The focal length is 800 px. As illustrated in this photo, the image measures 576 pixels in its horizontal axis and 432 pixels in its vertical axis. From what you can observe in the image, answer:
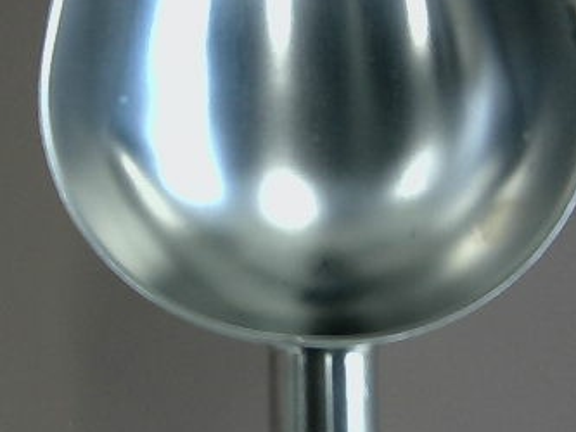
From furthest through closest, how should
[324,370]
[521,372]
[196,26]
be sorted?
1. [521,372]
2. [196,26]
3. [324,370]

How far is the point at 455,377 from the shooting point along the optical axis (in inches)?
12.98

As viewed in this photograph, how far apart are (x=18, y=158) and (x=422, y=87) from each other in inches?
8.41

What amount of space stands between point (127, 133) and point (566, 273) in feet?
0.76

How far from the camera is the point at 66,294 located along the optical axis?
0.32 meters

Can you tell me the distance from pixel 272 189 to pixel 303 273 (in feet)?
0.05

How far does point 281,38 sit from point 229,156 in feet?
0.08

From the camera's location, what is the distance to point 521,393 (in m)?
0.33

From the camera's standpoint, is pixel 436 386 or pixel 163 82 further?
pixel 436 386

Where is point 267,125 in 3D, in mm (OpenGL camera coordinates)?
(-4, 16, -140)

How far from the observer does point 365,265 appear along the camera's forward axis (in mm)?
131

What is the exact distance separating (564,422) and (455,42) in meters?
0.24

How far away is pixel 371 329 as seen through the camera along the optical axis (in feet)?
0.42

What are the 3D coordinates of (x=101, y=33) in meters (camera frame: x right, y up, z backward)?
(-0.034, 0.033, -0.143)

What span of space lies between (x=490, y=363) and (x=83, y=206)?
0.23 m

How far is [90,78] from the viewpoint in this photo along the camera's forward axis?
5.56 inches

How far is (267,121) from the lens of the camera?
14.0cm

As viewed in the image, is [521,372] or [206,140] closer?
[206,140]

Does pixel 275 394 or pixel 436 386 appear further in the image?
pixel 436 386

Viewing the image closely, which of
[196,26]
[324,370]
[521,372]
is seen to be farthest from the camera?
[521,372]

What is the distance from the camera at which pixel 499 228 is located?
131 mm

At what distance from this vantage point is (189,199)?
13.8 centimetres

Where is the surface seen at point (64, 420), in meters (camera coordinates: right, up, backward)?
(-0.092, -0.084, -0.330)
